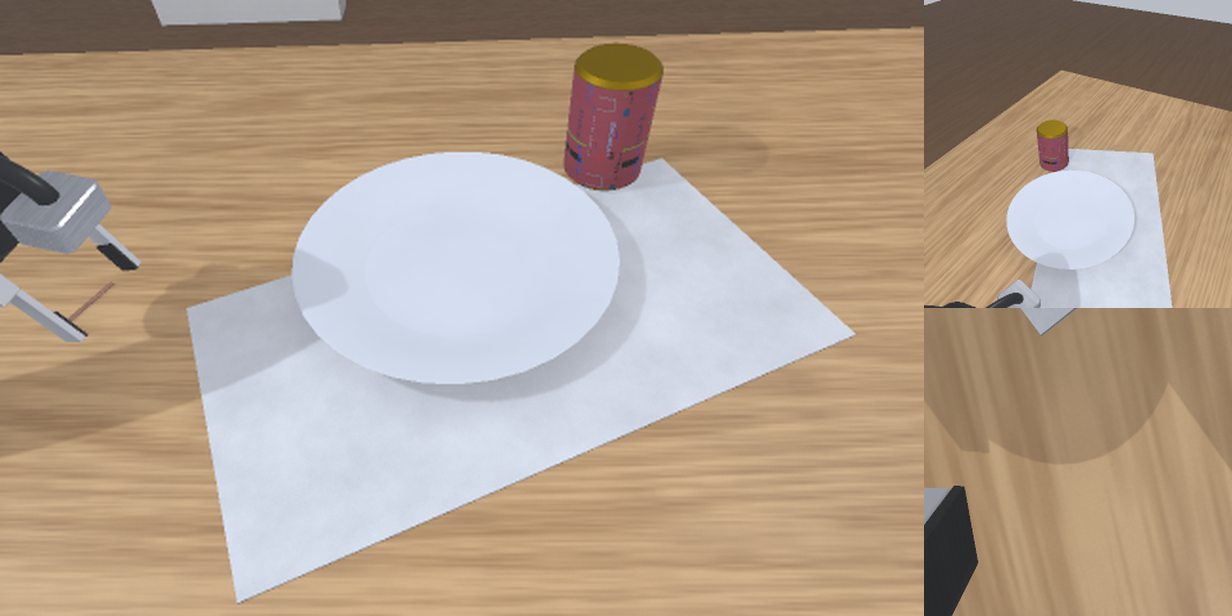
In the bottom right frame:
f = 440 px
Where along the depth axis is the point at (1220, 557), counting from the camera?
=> Around 11.2 cm
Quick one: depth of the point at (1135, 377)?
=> Around 11.1 cm
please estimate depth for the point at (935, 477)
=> Around 12.4 cm
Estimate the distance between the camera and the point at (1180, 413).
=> Around 11.0 cm
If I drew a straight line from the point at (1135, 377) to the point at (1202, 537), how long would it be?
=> Around 4.5 cm
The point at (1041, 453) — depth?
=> Around 11.8 cm
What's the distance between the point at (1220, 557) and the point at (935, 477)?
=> Around 7.9 cm
